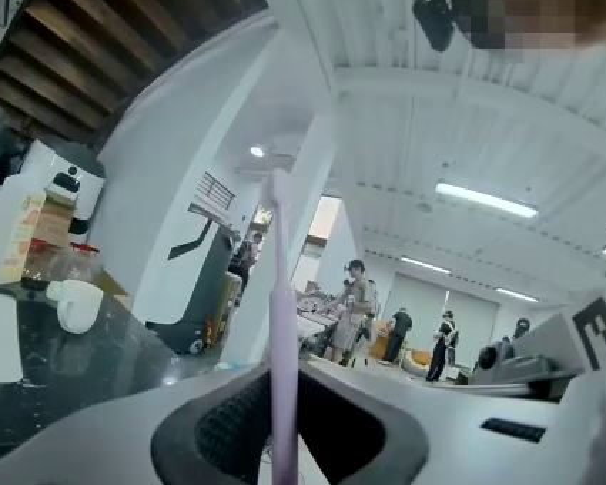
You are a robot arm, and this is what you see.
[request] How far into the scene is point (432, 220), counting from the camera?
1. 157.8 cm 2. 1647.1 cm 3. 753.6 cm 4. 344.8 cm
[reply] 4.
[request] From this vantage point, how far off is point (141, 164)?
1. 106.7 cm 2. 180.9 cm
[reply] 1.
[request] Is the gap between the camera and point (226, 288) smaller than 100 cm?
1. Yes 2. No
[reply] 2.
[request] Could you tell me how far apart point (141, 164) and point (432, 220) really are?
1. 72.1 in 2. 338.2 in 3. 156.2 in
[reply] 3.
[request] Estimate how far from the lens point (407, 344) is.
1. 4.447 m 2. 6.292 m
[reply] 1.
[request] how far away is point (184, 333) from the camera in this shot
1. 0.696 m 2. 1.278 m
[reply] 2.
